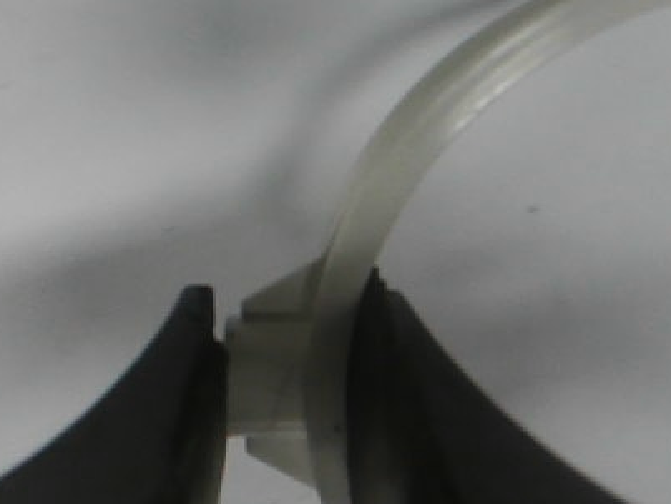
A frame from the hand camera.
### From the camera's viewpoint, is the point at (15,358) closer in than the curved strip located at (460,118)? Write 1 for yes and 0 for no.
0

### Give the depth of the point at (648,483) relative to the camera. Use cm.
Around 21.2 centimeters.

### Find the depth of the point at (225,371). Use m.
About 0.122 meters.

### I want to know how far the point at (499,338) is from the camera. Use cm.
That's 19.9 centimeters.

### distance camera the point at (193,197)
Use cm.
Maybe 18.3 centimeters.

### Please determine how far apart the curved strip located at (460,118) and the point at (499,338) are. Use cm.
Around 9.0 centimeters, point to point.

